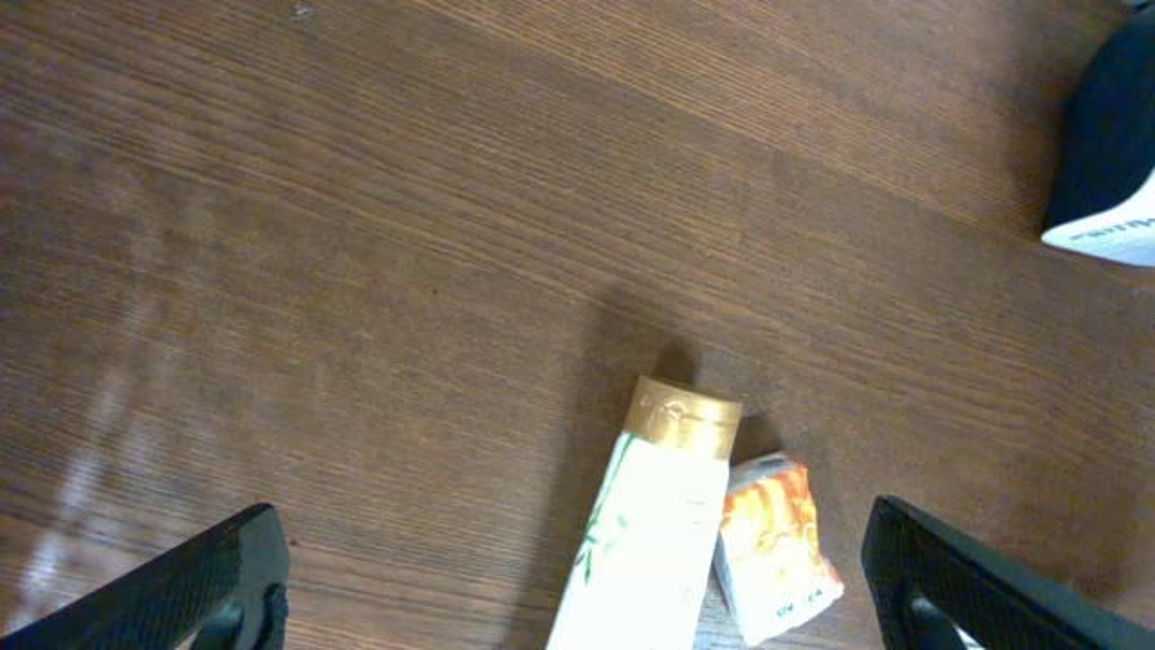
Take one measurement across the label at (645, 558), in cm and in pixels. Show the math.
Physical span ≈ 5.4 cm
Edges: (585, 540), (706, 576)
Apparent span = √((706 − 585)² + (576 − 540)²) = 126 px
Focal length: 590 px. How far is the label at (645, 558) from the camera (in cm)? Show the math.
Depth = focal length × physical span ÷ apparent span = 590 × 5.4 ÷ 126 = 25.3 cm
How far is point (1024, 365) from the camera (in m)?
0.321
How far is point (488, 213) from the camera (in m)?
0.270
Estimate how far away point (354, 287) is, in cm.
26.1
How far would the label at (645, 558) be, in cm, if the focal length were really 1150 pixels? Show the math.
Depth = focal length × physical span ÷ apparent span = 1150 × 5.4 ÷ 126 = 49.3 cm
